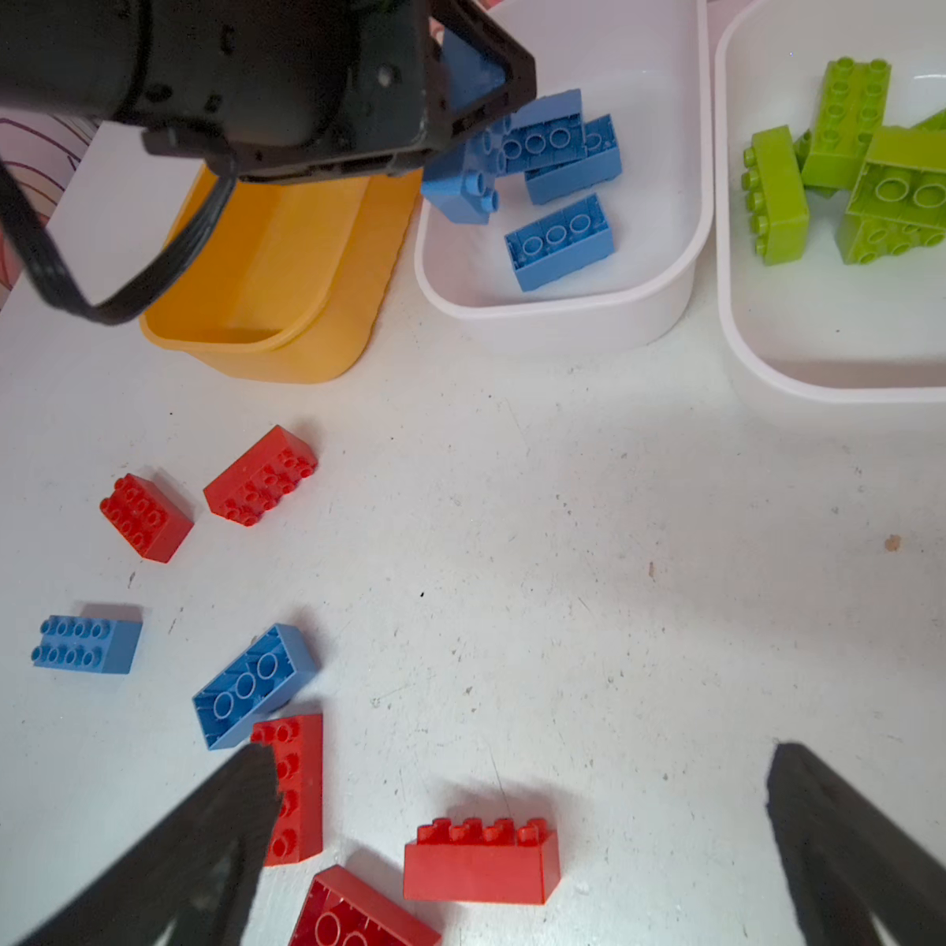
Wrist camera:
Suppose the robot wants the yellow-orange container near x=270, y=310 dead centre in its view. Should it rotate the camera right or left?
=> Left
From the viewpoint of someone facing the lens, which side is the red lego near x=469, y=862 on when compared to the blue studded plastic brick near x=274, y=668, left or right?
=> Left
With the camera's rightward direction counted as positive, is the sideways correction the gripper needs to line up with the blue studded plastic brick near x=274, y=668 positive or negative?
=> Negative
